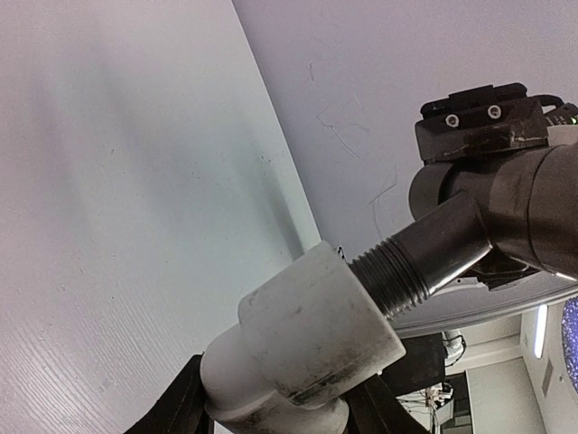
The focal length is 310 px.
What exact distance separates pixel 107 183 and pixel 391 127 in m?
0.595

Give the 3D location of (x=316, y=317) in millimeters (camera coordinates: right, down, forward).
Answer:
(8, 24, 67)

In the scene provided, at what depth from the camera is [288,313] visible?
0.229 ft

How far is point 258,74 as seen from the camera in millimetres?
662

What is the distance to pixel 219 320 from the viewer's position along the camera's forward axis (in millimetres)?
353

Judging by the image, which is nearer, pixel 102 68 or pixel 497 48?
pixel 102 68

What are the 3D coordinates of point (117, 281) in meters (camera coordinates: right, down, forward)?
(-0.146, 0.062, 0.243)

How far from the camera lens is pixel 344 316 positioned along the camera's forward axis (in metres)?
0.065

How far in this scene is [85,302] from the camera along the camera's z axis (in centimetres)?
20.7

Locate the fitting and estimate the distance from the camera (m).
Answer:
(312, 330), 0.066 m

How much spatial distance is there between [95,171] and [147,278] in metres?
0.113

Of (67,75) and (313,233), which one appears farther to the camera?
(313,233)

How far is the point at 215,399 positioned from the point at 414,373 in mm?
1763

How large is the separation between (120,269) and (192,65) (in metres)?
0.331

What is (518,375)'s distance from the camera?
3753 mm

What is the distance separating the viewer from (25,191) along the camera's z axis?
0.179m

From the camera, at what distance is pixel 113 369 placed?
0.210m

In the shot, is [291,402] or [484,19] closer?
[291,402]
